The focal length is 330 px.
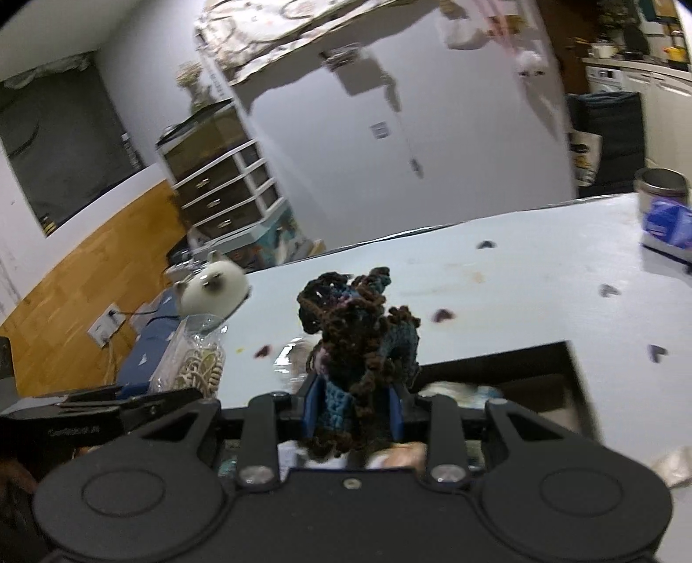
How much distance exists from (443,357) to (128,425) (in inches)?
13.09

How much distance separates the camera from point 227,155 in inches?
41.07

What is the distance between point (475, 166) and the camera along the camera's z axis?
1069mm

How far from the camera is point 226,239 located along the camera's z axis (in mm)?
1182

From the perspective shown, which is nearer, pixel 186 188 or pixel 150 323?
pixel 150 323

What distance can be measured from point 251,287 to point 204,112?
0.73 metres

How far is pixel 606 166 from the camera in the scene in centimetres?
91.3

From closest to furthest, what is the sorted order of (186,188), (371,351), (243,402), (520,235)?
(371,351) < (243,402) < (520,235) < (186,188)

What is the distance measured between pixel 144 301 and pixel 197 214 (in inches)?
16.95

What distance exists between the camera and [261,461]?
5.9 centimetres

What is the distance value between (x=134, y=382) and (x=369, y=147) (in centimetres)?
114.0

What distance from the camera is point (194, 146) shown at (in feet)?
3.52

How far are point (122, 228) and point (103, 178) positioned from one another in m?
0.29

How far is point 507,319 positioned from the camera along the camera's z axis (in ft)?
1.21

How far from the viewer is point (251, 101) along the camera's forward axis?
3.622 ft

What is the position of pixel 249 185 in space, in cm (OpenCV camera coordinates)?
(-34.7, -34.7, 110.7)

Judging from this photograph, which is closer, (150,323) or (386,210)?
(150,323)

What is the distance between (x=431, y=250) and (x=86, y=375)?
120.5cm

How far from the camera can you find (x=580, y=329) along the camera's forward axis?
0.998ft

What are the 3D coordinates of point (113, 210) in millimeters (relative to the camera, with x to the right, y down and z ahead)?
(-992, -315, 1117)

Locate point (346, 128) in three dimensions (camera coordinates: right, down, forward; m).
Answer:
(-0.003, -0.563, 1.110)

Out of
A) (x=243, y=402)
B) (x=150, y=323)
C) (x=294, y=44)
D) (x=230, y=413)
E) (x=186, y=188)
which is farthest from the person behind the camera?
(x=186, y=188)

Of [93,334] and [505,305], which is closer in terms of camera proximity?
[505,305]
